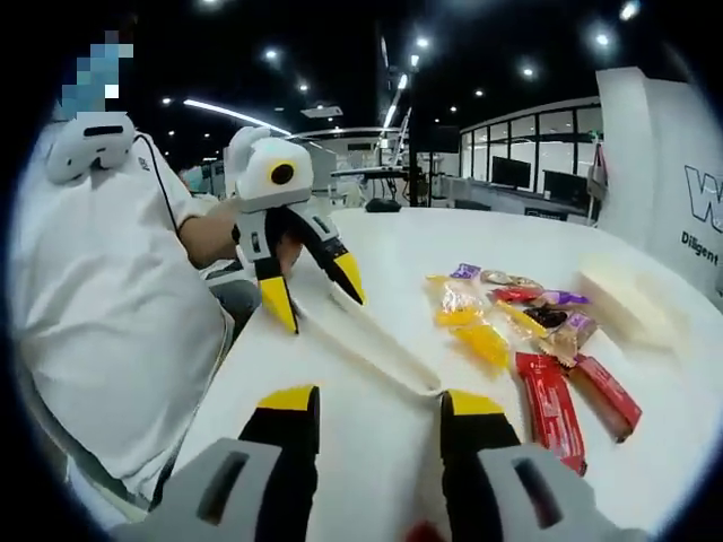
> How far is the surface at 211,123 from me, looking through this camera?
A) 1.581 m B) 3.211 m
B
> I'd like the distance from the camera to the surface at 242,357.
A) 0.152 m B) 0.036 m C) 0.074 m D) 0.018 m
A
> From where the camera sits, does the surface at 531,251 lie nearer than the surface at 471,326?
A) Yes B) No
B
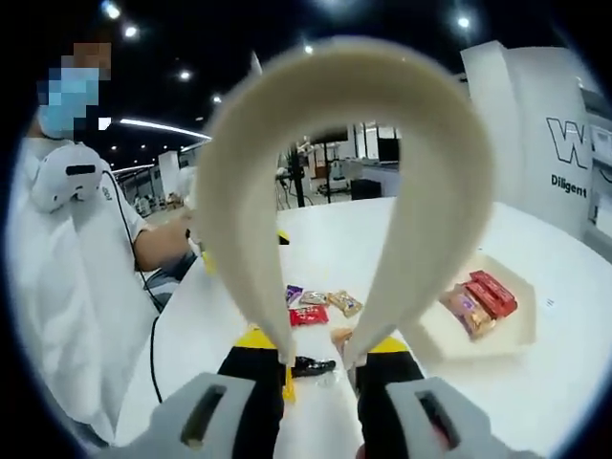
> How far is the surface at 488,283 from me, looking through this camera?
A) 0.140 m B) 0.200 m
B
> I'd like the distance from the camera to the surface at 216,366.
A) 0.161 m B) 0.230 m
A
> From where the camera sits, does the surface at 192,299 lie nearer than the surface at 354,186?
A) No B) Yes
B
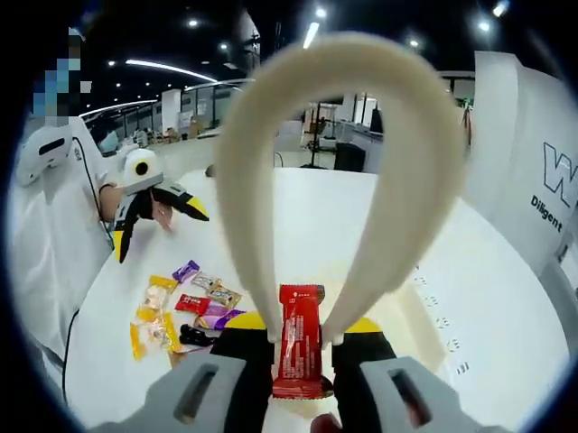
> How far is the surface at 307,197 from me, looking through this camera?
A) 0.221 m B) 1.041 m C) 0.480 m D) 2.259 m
C
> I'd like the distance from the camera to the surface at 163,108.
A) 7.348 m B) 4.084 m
B
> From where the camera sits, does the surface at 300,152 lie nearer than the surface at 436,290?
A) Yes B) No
B
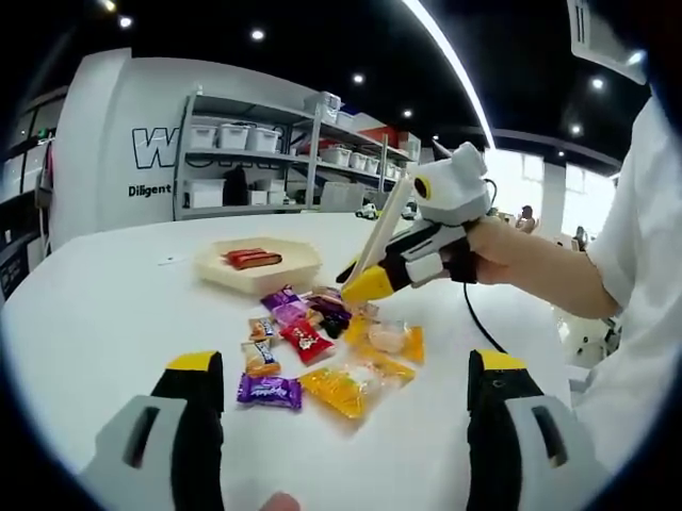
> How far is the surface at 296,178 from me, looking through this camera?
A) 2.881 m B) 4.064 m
A
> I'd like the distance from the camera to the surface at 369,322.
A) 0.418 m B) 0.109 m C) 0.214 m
C
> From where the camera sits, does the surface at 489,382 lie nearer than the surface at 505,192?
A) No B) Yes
B
